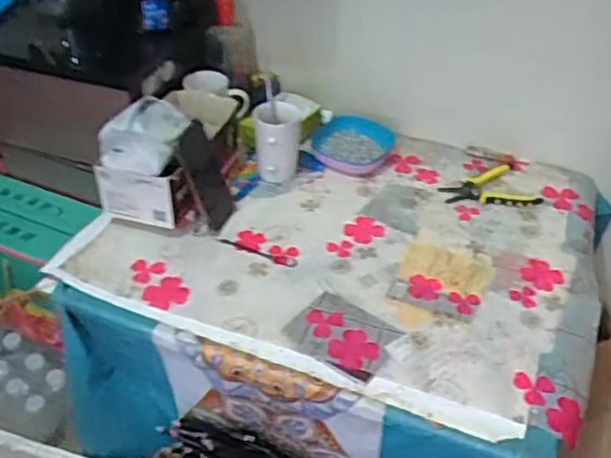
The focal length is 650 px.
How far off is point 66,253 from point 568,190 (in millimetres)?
809

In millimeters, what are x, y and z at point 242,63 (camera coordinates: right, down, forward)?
(-115, -299, 1181)

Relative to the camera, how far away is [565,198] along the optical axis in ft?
3.563

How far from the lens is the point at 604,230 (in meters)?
1.174

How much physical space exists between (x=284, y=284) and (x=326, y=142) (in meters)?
0.335

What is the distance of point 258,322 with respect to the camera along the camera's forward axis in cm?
85.6

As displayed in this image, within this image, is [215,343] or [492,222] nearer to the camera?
[215,343]

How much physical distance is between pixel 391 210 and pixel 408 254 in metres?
0.095

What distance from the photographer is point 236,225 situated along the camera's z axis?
39.08 inches

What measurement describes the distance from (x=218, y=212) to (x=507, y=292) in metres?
0.461

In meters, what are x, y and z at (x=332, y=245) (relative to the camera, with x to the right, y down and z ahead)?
(0.040, 0.025, 0.977)

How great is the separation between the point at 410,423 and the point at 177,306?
0.340 m

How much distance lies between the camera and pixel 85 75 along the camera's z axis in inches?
39.21

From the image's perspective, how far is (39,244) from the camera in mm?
1068

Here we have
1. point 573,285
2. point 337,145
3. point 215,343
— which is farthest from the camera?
point 337,145

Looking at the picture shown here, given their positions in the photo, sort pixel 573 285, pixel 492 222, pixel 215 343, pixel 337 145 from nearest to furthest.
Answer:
1. pixel 215 343
2. pixel 573 285
3. pixel 492 222
4. pixel 337 145

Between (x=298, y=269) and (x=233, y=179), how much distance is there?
0.763ft

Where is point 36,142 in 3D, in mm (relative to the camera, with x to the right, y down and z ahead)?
(-459, -148, 1112)

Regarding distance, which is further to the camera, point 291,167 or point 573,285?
point 291,167

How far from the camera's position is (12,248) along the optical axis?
1.069 metres

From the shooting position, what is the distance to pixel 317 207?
1038 mm

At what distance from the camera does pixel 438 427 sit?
752 millimetres

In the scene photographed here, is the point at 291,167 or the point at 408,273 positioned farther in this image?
the point at 291,167
